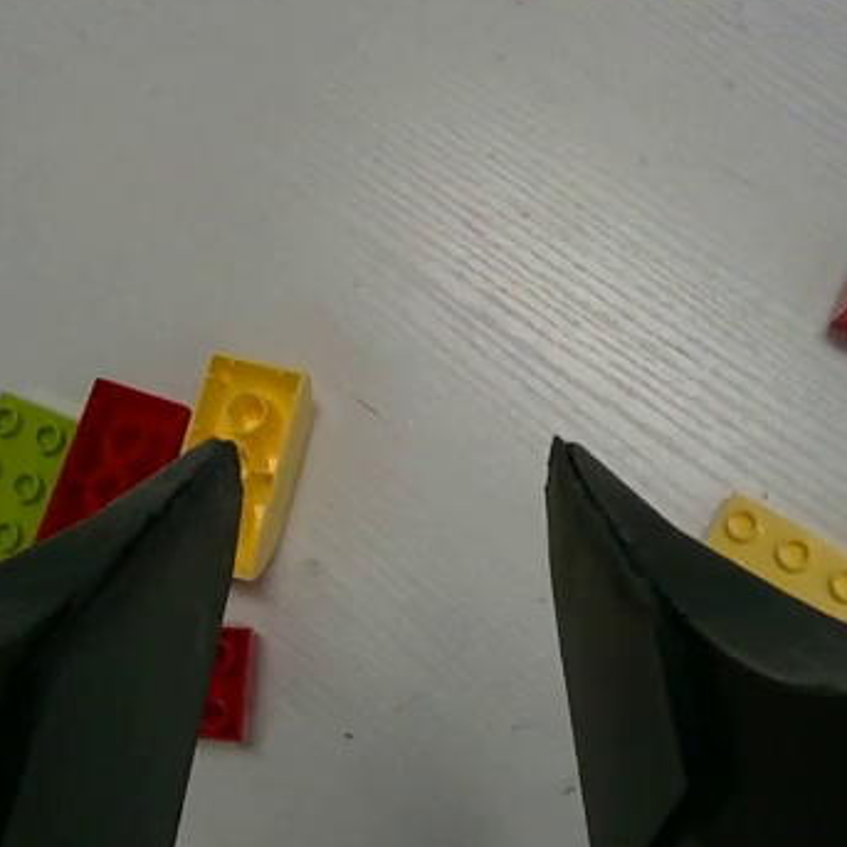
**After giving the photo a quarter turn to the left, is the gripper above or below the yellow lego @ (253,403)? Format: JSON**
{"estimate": "above"}

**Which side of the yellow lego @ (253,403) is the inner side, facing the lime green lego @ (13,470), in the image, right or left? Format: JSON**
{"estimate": "left"}

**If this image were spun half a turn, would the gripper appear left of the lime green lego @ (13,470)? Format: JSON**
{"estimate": "yes"}

